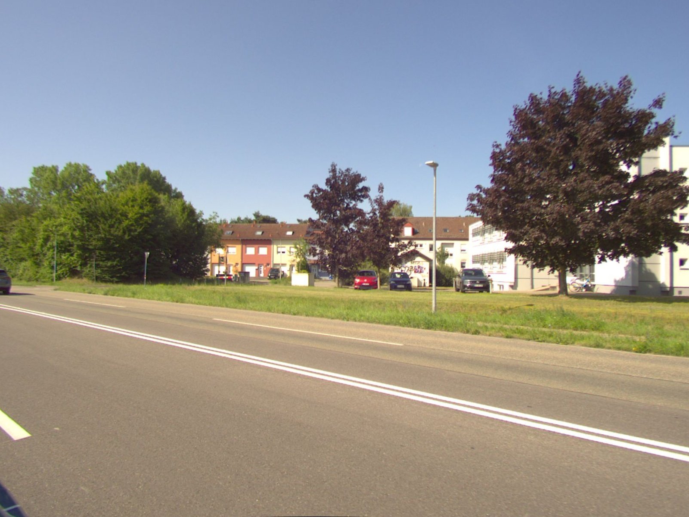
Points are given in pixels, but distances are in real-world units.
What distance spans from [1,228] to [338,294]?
49167mm

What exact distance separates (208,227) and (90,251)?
16227mm

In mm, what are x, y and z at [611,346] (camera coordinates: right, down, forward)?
(5656, 1811, 9535)

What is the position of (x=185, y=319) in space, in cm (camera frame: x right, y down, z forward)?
(-466, 175, 1233)

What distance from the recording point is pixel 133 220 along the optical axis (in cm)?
3908

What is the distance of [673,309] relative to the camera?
1683cm

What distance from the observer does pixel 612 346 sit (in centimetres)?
930

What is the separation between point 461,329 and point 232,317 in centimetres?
692

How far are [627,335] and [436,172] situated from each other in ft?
24.7

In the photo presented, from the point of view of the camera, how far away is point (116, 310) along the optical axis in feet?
49.3

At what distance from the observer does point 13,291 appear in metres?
20.7

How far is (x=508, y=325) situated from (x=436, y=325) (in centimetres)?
322

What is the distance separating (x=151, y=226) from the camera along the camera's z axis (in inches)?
1595

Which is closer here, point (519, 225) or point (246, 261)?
point (519, 225)

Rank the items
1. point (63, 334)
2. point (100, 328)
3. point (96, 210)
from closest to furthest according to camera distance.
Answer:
point (63, 334), point (100, 328), point (96, 210)

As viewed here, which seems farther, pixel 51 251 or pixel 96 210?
pixel 51 251

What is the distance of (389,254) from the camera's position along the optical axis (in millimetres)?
28440

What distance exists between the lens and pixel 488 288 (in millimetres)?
27088

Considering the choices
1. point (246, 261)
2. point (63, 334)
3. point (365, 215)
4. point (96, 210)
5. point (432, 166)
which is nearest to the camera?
point (63, 334)

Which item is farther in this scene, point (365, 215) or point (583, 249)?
point (365, 215)

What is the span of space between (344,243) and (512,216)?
14721 millimetres

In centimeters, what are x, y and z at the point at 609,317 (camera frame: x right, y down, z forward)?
(921, 200, 1559)

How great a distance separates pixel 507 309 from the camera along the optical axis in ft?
58.7
